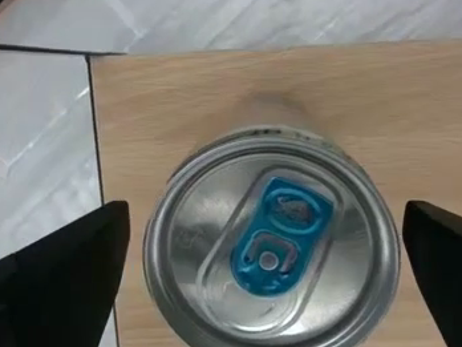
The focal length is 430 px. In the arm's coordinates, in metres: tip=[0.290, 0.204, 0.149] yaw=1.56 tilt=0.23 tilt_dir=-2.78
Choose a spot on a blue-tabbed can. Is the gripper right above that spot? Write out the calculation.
Blue-tabbed can: pixel (268, 247)
Where the gripper would land: (262, 218)
Offset right in the image ≈ 0.001 m
Offset up in the image ≈ 0.001 m
Image right, in the arm's axes = (cos(yaw), sin(yaw)) = (cos(1.56), sin(1.56)) = (0.011, 1.000)
Image up, in the arm's axes = (-sin(yaw), cos(yaw)) = (-1.000, 0.011)
Move = offset right · image right + offset up · image up = 0.001 · (0.011, 1.000) + 0.001 · (-1.000, 0.011) = (-0.001, 0.001) m
Goal = tip + move = (0.290, 0.204) + (-0.001, 0.001) = (0.289, 0.205) m
Length of the move = √((-0.001)² + 0.001²) = 0.001 m
Lined up (within 0.02 m)? 0.001 < 0.02, so yes
